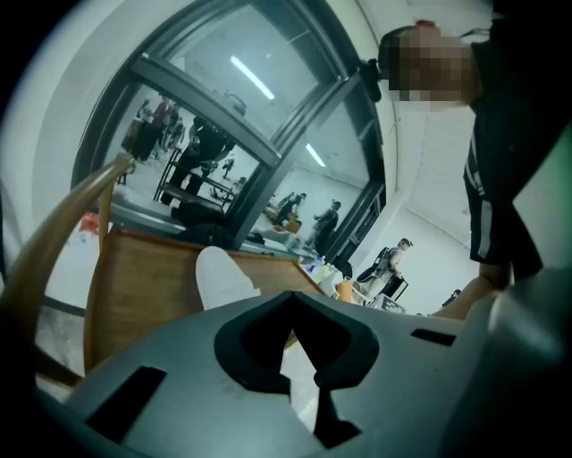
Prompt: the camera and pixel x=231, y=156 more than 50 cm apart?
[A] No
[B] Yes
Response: [B]

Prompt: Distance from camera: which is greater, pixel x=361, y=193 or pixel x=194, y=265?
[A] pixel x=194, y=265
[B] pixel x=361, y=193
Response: [B]

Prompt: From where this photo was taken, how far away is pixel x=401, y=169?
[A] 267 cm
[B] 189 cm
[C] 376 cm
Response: [B]

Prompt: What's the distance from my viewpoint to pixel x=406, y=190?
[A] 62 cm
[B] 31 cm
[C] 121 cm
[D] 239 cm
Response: [D]

